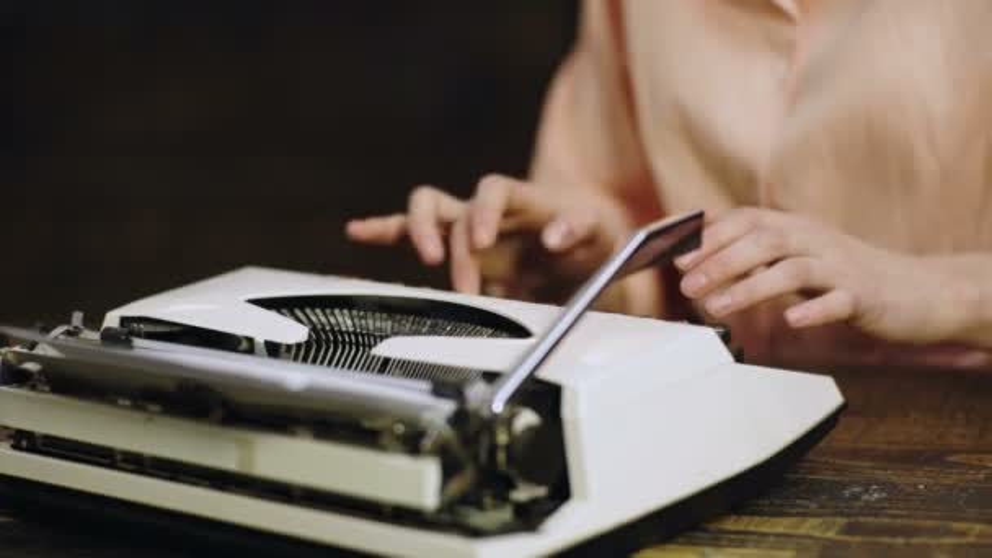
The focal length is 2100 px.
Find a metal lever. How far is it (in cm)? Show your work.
Location: (583, 299)
Edge pixels: (485, 402), (700, 211)
Size in the image = √((700 − 485)² + (402 − 211)²) = 288 px
Actual size ≈ 9.5 cm
Distance from the camera = focal length × actual size / size in the image = 2100 × 9.5 / 288 = 69.3 cm
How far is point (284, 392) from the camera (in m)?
0.63
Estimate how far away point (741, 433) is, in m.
0.70
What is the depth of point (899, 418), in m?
0.81
